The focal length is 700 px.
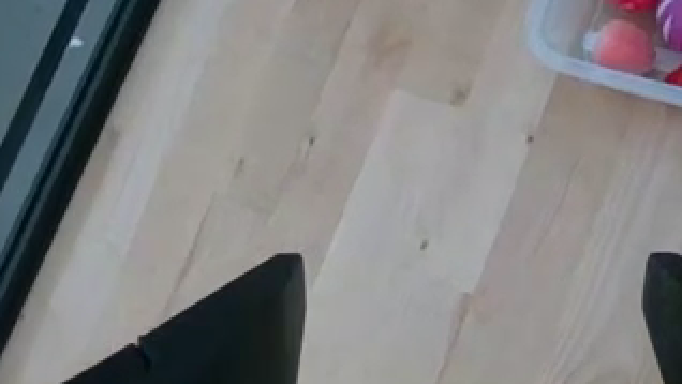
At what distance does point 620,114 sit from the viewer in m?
0.360

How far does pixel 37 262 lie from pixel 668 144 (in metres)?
0.424

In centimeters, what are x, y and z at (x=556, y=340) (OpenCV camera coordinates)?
(11.2, 7.7, 35.2)

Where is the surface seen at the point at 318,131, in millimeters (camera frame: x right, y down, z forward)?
(-13, -38, 439)

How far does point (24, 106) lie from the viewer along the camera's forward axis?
1.876 metres

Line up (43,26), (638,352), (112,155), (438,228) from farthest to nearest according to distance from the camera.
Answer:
(43,26) > (112,155) > (438,228) > (638,352)

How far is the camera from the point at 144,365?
7.2 cm

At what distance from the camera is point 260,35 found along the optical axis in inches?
18.65

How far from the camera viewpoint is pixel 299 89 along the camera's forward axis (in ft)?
1.484

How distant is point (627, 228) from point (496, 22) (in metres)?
0.143

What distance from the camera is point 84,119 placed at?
50.8cm

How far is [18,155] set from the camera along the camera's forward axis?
1.852m

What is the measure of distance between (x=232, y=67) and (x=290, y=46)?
4.5 centimetres

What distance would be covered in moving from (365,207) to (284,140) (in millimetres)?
74

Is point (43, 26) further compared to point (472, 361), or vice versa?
point (43, 26)

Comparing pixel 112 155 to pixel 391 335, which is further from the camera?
pixel 112 155

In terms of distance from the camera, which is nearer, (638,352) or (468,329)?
(638,352)

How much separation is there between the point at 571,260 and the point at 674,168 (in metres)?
0.072

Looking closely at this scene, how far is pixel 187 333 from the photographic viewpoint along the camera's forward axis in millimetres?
79

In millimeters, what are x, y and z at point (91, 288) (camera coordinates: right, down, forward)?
(-166, 65, 491)

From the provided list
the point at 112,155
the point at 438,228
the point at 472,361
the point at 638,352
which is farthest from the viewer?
the point at 112,155

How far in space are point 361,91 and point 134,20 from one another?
188mm

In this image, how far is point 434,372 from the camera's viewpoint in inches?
14.83
